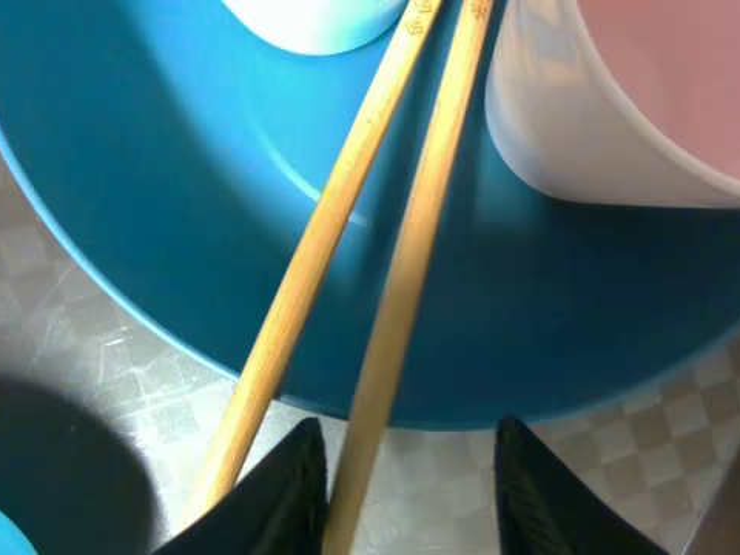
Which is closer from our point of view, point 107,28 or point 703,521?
point 107,28

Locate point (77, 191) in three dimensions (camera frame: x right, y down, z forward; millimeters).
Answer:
(-61, -18, 108)

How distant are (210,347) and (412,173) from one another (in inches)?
3.07

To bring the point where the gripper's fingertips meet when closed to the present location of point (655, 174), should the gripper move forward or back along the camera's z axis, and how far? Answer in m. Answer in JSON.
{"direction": "back", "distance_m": 0.023}

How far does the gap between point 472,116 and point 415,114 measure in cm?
1.7

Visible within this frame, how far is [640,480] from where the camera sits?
0.154 metres

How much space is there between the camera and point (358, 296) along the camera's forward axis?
14.3 cm

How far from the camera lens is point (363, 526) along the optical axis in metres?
0.154

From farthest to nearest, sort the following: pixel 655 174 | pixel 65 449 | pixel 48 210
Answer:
pixel 65 449, pixel 48 210, pixel 655 174

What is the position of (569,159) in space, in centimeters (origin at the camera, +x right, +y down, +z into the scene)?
(4.0, -2.4, 9.8)

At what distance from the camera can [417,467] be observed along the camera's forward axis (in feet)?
0.503

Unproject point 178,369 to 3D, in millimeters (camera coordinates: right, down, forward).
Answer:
(-57, 27, 152)

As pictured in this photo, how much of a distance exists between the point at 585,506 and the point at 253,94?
0.134m

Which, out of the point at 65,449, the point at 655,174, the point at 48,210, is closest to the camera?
the point at 655,174

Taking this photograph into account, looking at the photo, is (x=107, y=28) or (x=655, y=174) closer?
(x=655, y=174)

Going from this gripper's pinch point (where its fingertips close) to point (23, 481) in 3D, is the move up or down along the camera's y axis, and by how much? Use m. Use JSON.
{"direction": "down", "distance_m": 0.026}

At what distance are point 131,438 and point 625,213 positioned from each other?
159 millimetres

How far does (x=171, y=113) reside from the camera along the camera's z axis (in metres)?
0.142

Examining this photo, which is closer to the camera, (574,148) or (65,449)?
(574,148)

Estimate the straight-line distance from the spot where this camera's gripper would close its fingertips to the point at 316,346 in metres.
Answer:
0.037

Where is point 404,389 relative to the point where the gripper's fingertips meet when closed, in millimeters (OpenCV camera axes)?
(2, -9, 17)

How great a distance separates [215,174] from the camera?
145 mm

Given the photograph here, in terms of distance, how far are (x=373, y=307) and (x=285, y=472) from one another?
0.242ft

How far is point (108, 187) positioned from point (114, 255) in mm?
19

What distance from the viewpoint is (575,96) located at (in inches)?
2.89

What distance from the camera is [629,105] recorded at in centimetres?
6.3

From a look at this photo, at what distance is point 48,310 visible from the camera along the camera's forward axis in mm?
151
